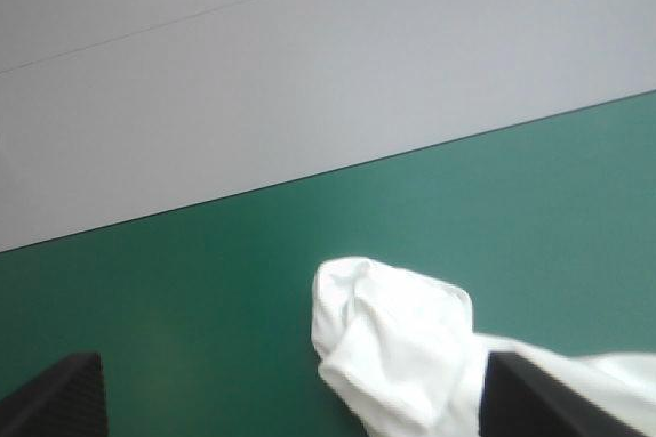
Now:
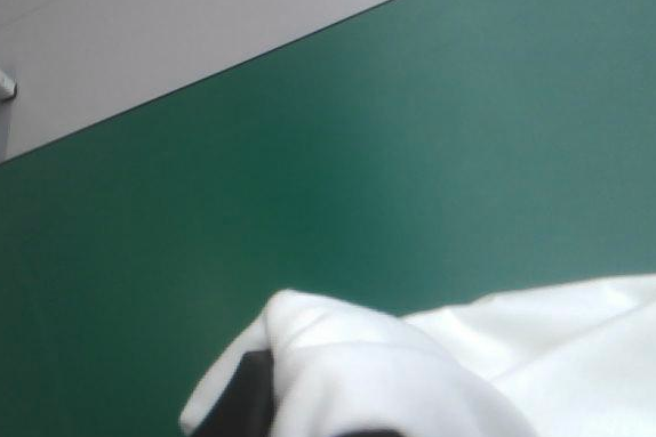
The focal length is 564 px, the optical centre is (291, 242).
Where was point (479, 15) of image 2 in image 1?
[429, 186]
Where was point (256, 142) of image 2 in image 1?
[250, 262]
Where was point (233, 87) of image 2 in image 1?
[234, 212]
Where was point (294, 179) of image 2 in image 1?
[279, 298]
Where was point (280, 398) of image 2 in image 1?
moved
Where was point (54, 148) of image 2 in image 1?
[73, 243]
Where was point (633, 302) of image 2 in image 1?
hidden
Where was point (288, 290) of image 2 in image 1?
hidden
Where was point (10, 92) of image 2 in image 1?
out of view
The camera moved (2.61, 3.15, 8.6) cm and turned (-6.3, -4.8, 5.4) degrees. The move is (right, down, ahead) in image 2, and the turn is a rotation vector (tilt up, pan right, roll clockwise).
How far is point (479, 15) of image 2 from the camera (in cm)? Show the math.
Match in image 1: (429, 186)
Lens distortion: small
With the camera's turn undone = (429, 186) rotated by (6.3, 4.8, -5.4) degrees = (474, 105)
Shift in y = 105 - 15 = 90 px
Pixels from centre = 105 - 242 = -137 px
Depth = (focal length * move down - pixels from centre * move ahead) / shift = (564 * 3.15 - (-137) * 8.6) / 90 = (1776.6 - (-1178.2)) / 90 = 2954.8 / 90 = 32.8 cm
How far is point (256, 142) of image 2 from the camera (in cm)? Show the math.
Match in image 1: (250, 262)
Lens distortion: small
With the camera's turn undone = (250, 262) rotated by (6.3, 4.8, -5.4) degrees = (296, 202)
Shift in y = 202 - 142 = 60 px
Pixels from centre = 202 - 242 = -40 px
Depth = (focal length * move down - pixels from centre * move ahead) / shift = (564 * 3.15 - (-40) * 8.6) / 60 = (1776.6 - (-344)) / 60 = 2120.6 / 60 = 35.3 cm
